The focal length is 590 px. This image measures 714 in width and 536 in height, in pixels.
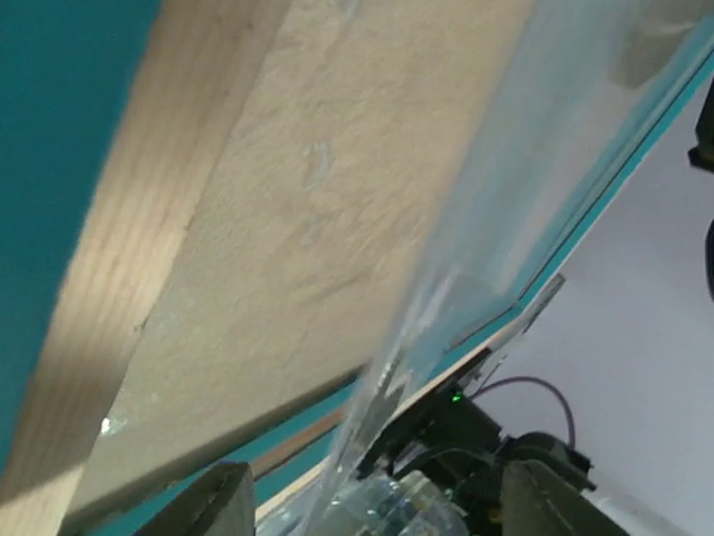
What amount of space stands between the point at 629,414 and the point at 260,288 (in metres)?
0.754

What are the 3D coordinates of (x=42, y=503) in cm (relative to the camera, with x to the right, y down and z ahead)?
(-4.6, 3.5, 8.5)

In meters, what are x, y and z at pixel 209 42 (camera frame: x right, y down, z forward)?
(-0.015, -0.023, 0.062)

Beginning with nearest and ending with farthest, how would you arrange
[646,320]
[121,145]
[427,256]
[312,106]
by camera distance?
[121,145] < [312,106] < [427,256] < [646,320]

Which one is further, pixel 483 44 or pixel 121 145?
pixel 483 44

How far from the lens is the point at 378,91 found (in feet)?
0.421

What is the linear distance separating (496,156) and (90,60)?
0.183 metres

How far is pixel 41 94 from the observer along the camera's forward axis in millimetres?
57

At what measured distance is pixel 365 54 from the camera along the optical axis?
0.116m

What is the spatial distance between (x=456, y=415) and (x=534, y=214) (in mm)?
244

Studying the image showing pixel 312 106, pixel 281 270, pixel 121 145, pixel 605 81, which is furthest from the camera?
pixel 605 81

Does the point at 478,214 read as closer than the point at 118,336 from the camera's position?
No

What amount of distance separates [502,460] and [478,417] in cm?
4.5

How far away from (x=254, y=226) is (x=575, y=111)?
19.3 cm

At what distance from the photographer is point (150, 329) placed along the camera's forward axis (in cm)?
12.0

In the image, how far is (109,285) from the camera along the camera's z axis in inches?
2.73

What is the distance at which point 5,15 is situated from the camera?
0.056m

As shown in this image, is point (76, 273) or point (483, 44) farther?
point (483, 44)

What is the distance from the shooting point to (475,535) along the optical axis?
832 millimetres

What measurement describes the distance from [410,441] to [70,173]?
1.541 ft

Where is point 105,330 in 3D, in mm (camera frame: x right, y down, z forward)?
(-32, 8, 74)

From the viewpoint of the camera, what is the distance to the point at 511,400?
855 mm

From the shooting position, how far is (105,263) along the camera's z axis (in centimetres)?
6.6
